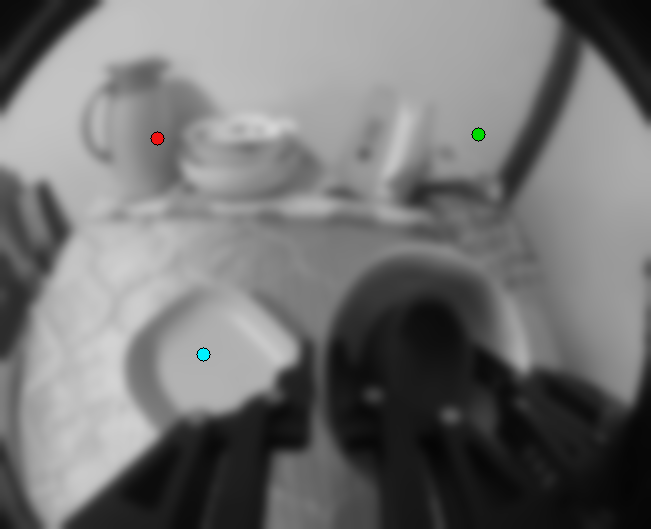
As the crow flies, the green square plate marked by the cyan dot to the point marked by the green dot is 69.9 centimetres.
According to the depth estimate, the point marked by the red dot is 27.8 centimetres from the camera.
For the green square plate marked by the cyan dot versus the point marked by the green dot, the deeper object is the point marked by the green dot.
